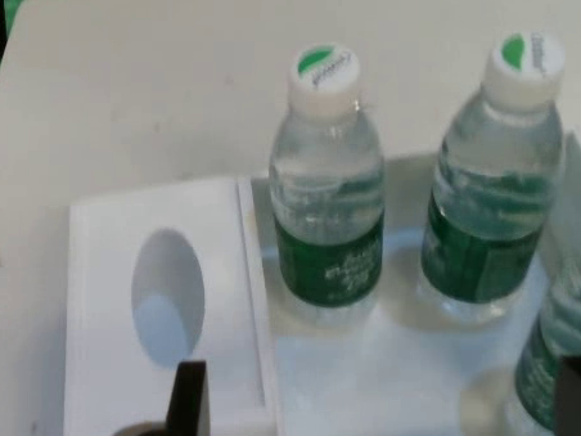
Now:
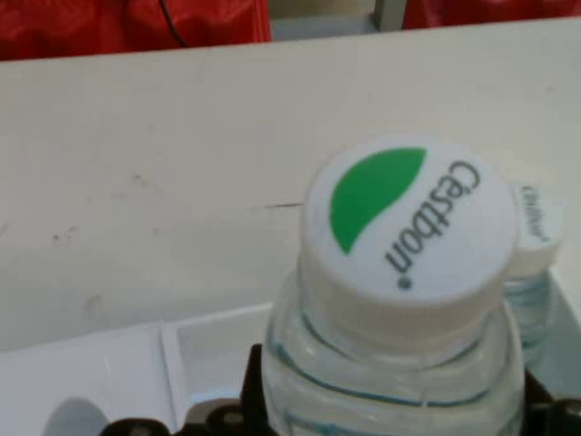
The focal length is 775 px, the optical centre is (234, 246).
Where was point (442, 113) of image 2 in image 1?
[513, 30]
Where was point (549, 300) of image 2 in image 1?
[561, 143]
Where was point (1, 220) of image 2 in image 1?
[113, 111]
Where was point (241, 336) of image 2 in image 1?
hidden
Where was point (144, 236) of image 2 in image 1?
[232, 127]
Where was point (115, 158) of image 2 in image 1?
[211, 64]
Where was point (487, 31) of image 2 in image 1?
out of view
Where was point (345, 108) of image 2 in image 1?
[421, 25]
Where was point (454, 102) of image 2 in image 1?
[525, 21]
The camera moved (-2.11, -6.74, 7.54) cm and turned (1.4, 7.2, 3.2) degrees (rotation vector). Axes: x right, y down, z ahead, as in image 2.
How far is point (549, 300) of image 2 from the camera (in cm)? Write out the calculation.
Match in image 1: (561, 143)
Lens distortion: small
Corrected for the turn = (561, 143) rotated by (-1.4, -7.2, -3.2) degrees = (445, 152)
Parallax in y = 152 − 300 = -148 px
Pixels from centre = 152 − 246 = -94 px
Depth = (focal length × move down − pixels from centre × move ahead) ÷ parallax = (775 × (-6.74) − (-94) × 7.54) ÷ (-148) = (-5223.5 − (-708.76)) ÷ (-148) = -4514.74 ÷ (-148) = 30.5 cm
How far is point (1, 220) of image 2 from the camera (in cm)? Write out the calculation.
Match in image 1: (113, 111)
Lens distortion: small
Corrected for the turn = (113, 111) rotated by (-1.4, -7.2, -3.2) degrees = (4, 137)
Parallax in y = 137 − 220 = -83 px
Pixels from centre = 137 − 246 = -109 px
Depth = (focal length × move down − pixels from centre × move ahead) ÷ parallax = (775 × (-6.74) − (-109) × 7.54) ÷ (-83) = (-5223.5 − (-821.86)) ÷ (-83) = -4401.64 ÷ (-83) = 53.0 cm
